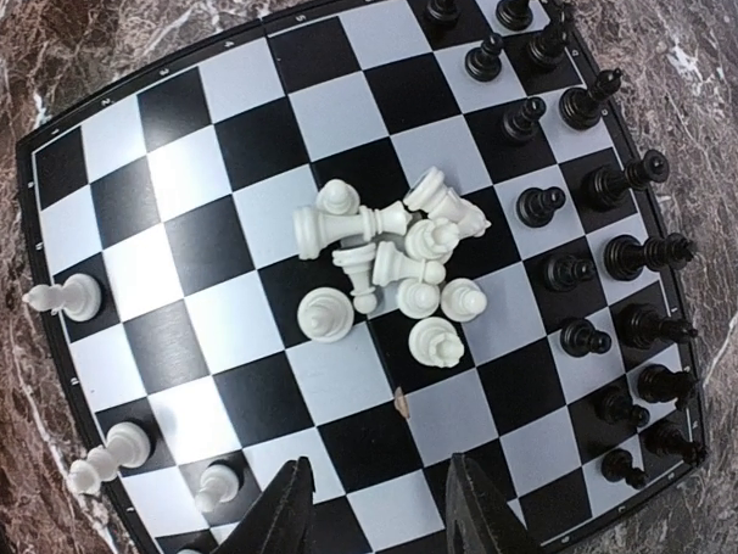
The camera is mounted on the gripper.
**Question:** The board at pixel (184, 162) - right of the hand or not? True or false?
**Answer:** false

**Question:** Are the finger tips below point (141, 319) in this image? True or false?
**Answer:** True.

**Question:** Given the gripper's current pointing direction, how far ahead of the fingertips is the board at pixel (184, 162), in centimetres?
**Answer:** Still 9.4 centimetres.

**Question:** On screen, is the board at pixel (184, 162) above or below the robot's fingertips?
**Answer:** In the photo, the board at pixel (184, 162) is above the robot's fingertips.

